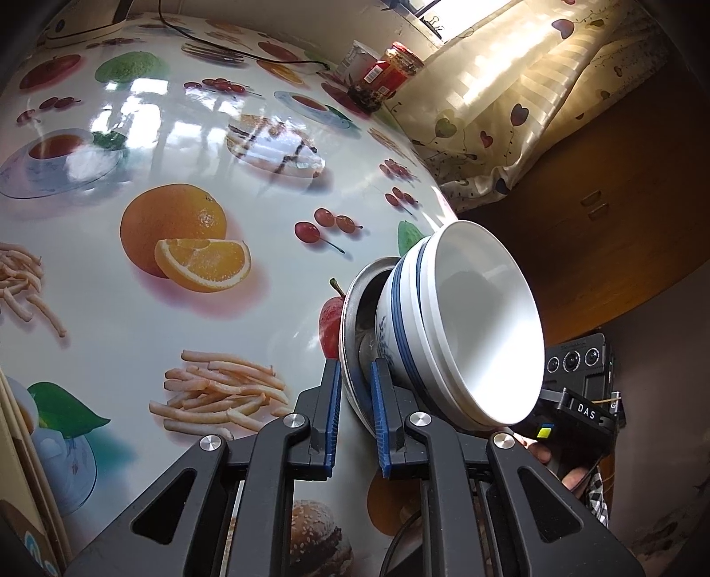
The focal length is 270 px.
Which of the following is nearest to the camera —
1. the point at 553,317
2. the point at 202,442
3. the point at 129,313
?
the point at 202,442

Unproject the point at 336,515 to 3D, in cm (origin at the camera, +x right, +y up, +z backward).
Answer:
(-0.9, -11.9, -11.5)

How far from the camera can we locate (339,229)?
209mm

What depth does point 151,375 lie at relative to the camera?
0.092 metres

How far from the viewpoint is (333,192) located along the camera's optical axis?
223 mm

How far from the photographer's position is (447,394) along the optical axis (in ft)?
0.312

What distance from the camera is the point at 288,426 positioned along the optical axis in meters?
0.074

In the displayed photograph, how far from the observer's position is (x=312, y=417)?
0.081 meters

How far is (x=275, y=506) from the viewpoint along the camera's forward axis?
4.4 cm

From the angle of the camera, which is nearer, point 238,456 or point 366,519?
point 238,456

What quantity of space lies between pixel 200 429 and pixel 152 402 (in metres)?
0.025

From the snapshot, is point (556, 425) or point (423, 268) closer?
point (423, 268)

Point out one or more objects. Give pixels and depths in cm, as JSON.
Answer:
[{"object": "metal plate", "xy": [351, 320], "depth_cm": 13.4}, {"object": "stacked bowls", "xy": [471, 329], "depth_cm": 16.5}]

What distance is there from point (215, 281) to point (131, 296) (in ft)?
0.154

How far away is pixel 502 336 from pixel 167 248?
0.206 metres

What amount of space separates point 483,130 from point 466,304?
68.3 cm

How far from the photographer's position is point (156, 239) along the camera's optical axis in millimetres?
114

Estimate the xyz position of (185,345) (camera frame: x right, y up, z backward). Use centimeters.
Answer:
(-7.8, -2.2, -10.8)
